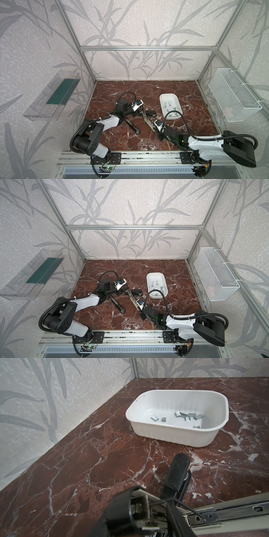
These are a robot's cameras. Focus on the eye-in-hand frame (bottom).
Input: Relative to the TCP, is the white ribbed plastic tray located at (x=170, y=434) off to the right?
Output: yep
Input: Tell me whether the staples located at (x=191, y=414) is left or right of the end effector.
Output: right
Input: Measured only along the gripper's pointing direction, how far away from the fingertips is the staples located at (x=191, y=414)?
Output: That'd be 274 mm.
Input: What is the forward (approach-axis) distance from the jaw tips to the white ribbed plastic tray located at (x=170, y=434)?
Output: That'd be 179 mm.
